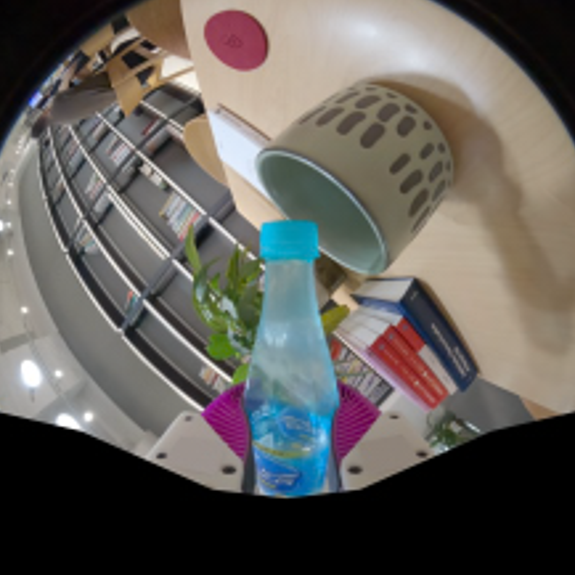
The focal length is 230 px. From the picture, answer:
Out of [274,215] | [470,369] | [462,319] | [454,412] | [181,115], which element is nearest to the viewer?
[462,319]

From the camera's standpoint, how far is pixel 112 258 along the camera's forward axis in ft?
5.045

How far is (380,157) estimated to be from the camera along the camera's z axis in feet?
0.290

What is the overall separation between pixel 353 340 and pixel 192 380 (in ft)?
6.652

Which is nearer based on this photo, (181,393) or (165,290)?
(181,393)

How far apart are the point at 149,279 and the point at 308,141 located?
2.137 metres

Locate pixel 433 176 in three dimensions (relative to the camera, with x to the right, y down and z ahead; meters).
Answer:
(0.080, -0.061, 0.097)

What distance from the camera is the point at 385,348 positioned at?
298 mm

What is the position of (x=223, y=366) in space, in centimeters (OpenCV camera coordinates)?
(-51.9, 64.8, 176.6)

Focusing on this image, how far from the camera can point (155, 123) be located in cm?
152.7

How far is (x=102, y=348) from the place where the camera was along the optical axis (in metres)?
1.793

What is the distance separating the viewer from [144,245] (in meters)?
1.803

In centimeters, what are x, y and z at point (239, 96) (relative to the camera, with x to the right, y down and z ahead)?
(-5.8, -23.1, 20.3)

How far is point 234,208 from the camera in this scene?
1.902 meters

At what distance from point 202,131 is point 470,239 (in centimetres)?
69.5

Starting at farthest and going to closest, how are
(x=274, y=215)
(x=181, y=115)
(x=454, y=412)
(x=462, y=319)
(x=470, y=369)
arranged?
(x=181, y=115) > (x=454, y=412) > (x=274, y=215) > (x=470, y=369) > (x=462, y=319)

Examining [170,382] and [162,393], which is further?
[162,393]

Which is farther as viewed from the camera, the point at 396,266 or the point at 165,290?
the point at 165,290

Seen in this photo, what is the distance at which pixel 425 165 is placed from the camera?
3.65 inches

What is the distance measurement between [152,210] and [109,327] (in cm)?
124.8

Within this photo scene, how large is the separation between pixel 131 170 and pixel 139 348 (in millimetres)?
1659

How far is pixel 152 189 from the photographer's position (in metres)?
1.783

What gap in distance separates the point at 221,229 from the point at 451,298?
63.41 inches
